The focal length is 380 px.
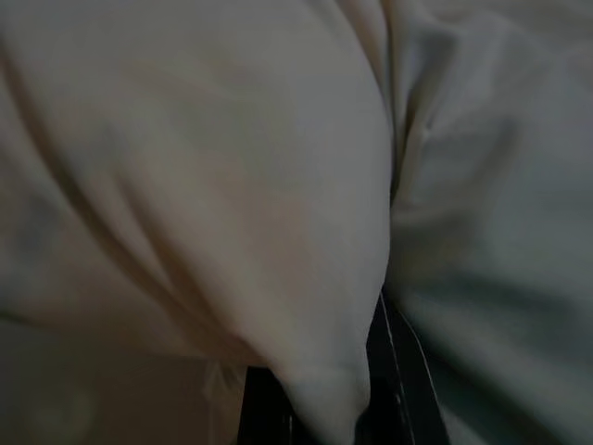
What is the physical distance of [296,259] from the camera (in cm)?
6.2

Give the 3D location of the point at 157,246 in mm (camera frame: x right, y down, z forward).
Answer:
(-26, 4, 68)

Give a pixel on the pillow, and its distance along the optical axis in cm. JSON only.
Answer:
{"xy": [231, 185], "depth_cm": 6.8}

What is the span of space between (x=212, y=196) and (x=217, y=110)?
1.9 cm

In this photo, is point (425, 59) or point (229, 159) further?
point (425, 59)

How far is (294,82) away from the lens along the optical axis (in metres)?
0.079

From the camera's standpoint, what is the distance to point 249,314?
60mm

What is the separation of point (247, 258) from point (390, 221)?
0.045m

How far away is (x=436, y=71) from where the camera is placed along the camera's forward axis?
3.94 inches

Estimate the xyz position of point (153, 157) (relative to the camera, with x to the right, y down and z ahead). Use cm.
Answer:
(-2.8, -1.2, 7.2)

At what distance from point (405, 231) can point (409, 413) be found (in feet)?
0.142

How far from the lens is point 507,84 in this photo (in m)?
0.099

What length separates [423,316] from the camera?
0.270ft

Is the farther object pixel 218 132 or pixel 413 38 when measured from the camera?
pixel 413 38

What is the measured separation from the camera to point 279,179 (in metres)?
0.067

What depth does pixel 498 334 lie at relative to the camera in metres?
0.077

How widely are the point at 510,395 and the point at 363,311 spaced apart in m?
0.035

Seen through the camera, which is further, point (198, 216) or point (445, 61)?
point (445, 61)
